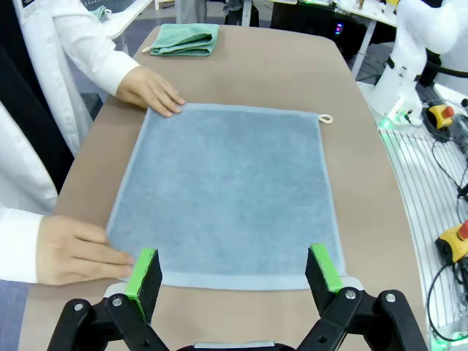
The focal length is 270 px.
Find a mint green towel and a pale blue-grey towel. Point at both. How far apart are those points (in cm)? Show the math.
Mint green towel: at (183, 38), depth ~ 65.5 cm
Pale blue-grey towel: at (227, 190), depth ~ 40.5 cm
Gap in the image plane ~ 42.8 cm
Depth gap = 65.5 - 40.5 = 25.0 cm
Distance = sqrt(gap in the image plane**2 + depth gap**2) = sqrt(42.8**2 + 25.0**2) = 49.6 cm
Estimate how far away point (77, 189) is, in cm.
39.1
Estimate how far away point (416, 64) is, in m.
0.584
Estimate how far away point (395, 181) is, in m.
0.437
